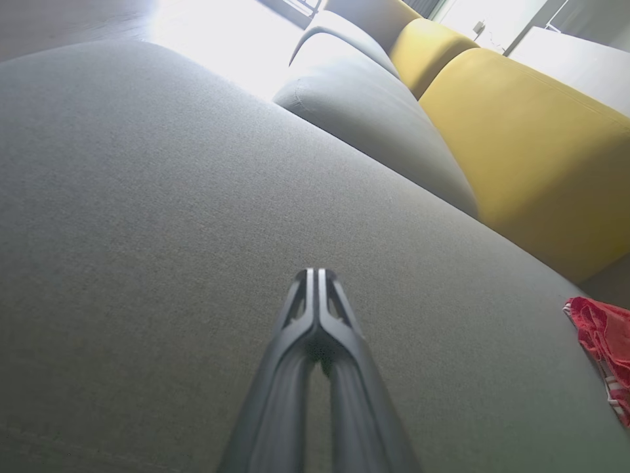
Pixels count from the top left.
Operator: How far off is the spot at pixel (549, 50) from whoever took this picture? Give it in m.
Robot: about 1.40 metres
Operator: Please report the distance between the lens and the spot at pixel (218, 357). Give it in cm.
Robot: about 18 centimetres
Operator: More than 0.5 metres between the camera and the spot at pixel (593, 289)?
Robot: yes
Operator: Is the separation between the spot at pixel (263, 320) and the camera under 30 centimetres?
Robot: yes
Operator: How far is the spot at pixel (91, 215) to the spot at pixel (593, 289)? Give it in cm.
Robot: about 108 centimetres
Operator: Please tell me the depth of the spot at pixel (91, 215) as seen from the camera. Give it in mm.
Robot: about 193 millimetres
